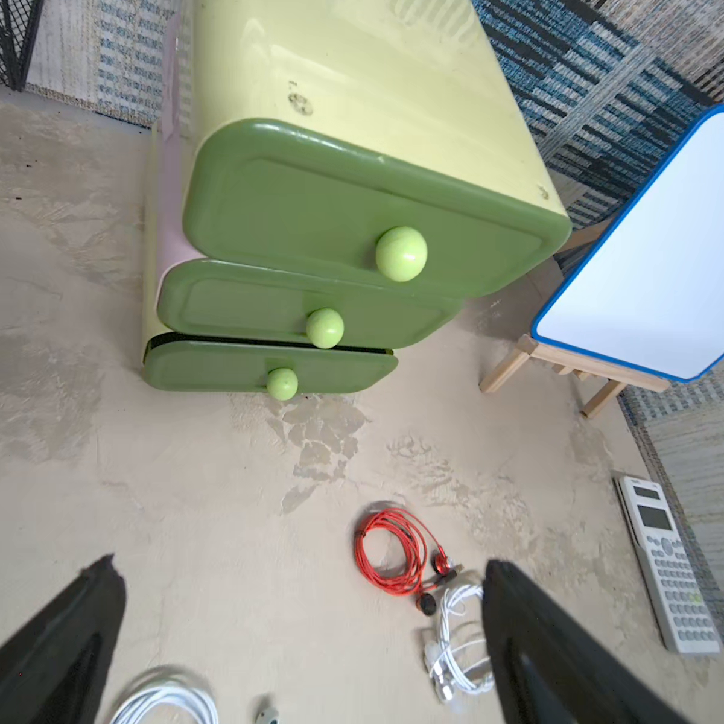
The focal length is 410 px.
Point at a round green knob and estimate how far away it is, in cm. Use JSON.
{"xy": [400, 254], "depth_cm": 18.0}
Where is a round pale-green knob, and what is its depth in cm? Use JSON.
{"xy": [283, 381], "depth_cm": 29.6}
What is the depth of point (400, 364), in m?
0.421
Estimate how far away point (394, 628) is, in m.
0.308
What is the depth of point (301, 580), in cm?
29.3
